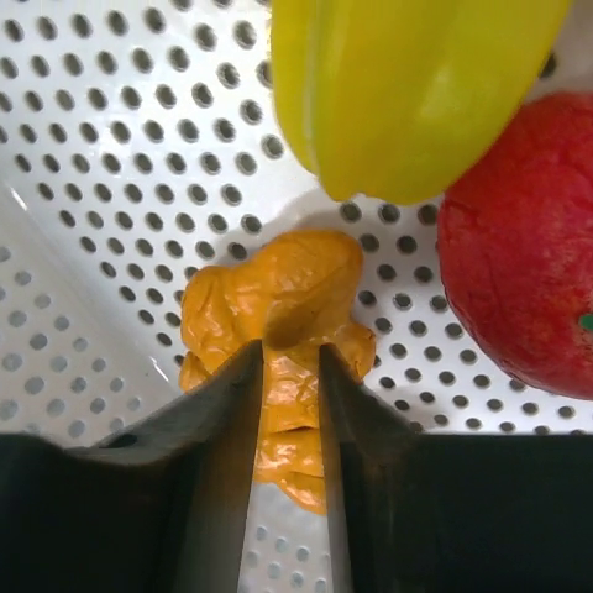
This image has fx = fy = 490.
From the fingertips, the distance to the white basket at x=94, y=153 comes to 9.8 cm.
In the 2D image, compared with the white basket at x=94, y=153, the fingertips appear lower.
